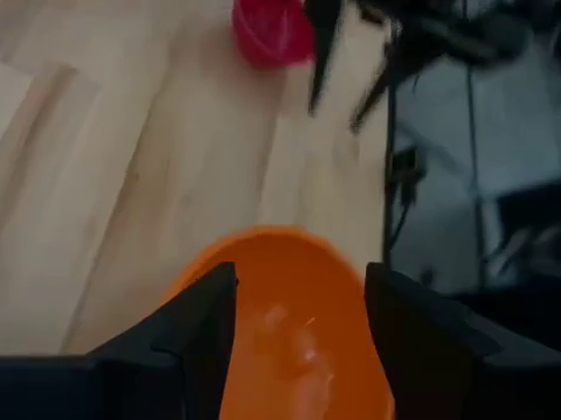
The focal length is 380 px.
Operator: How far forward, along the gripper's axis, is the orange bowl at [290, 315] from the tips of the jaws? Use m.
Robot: about 0.217m
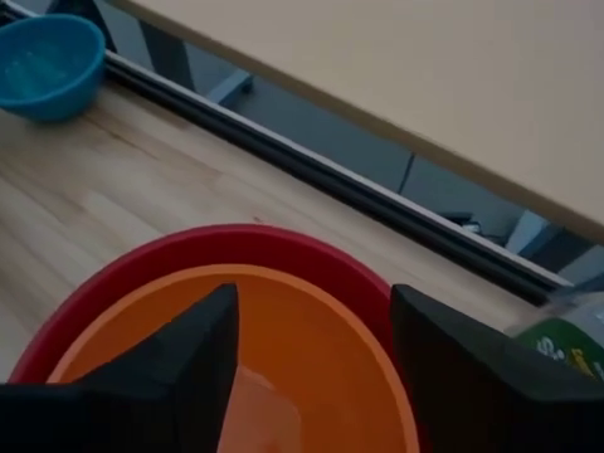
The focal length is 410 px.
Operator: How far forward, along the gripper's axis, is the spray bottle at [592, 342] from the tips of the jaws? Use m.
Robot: about 0.094m
